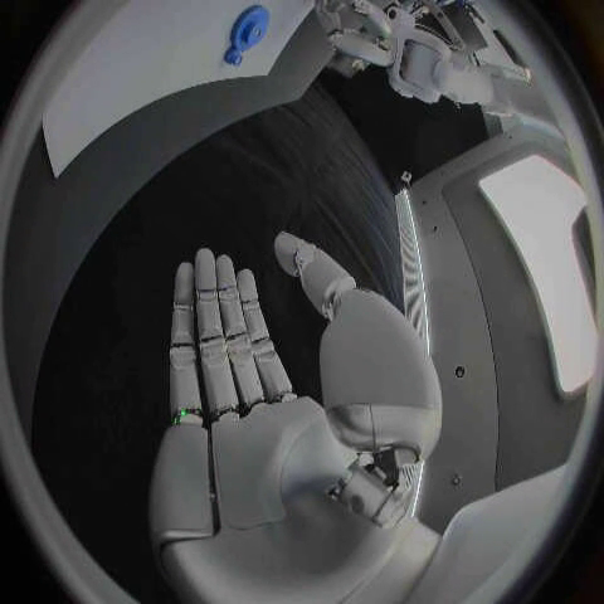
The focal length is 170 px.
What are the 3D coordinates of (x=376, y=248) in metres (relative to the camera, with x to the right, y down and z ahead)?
(0.588, -0.310, 1.142)

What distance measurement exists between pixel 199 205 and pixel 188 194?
0.056 meters

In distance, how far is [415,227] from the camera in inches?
58.30

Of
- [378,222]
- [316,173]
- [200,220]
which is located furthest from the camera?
[378,222]

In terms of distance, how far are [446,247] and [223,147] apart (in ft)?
5.730

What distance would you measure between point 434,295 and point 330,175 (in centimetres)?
112.8

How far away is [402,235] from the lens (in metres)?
1.555

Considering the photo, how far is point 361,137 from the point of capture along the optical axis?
148.6 centimetres

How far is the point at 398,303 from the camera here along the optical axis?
4.005 ft

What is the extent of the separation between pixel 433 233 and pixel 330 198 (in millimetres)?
1194

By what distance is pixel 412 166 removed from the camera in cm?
151.4

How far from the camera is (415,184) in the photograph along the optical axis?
1.625 metres

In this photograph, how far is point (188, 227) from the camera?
45.7 centimetres

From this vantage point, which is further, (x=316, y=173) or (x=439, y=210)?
(x=439, y=210)

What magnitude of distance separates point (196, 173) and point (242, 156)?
219mm

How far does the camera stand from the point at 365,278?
97.9 cm

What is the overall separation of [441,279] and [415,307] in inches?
12.30

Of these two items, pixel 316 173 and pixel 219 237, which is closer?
pixel 219 237

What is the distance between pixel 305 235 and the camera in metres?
0.743

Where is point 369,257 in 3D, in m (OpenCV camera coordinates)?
(0.482, -0.233, 1.053)

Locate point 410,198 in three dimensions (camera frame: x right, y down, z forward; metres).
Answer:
(1.387, -1.005, 1.641)

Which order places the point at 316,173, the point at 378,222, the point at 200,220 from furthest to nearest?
the point at 378,222
the point at 316,173
the point at 200,220

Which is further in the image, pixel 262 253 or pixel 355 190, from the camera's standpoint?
pixel 355 190
